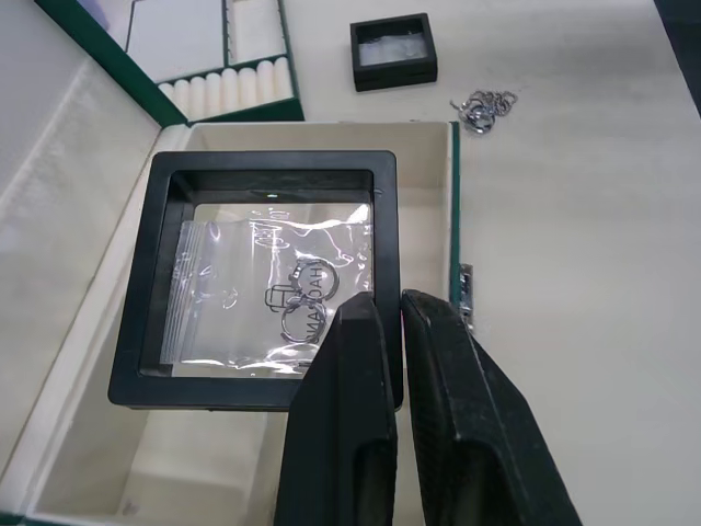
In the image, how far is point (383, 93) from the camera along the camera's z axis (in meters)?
0.354

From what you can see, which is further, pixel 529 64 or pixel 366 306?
pixel 529 64

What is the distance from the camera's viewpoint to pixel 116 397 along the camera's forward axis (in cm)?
9.6

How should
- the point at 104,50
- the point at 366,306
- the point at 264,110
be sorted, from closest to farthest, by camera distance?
the point at 366,306
the point at 104,50
the point at 264,110

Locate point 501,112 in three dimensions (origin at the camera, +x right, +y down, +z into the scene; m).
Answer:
(0.114, -0.112, 0.325)

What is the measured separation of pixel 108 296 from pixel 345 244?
0.164 metres

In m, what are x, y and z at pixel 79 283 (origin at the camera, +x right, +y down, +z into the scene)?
(-0.138, 0.011, 0.221)

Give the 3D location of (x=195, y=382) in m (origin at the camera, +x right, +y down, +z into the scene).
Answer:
(-0.034, 0.027, 0.097)

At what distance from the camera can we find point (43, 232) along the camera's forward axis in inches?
8.20

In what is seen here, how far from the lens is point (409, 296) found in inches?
3.84

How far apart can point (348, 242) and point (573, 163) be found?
24.2 cm

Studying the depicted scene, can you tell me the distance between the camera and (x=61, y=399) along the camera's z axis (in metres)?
0.195

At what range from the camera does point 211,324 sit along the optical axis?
0.108 m

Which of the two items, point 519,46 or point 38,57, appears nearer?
point 38,57

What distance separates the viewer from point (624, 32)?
1.156ft

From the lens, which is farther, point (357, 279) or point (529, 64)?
point (529, 64)

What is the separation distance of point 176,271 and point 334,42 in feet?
1.158

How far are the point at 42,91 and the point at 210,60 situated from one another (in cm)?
18.7

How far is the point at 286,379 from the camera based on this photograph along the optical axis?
0.098 metres

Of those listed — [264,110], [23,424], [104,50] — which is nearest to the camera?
[23,424]

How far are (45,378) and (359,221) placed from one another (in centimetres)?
18.0

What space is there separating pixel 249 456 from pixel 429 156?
197 millimetres

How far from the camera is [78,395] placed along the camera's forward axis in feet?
0.636
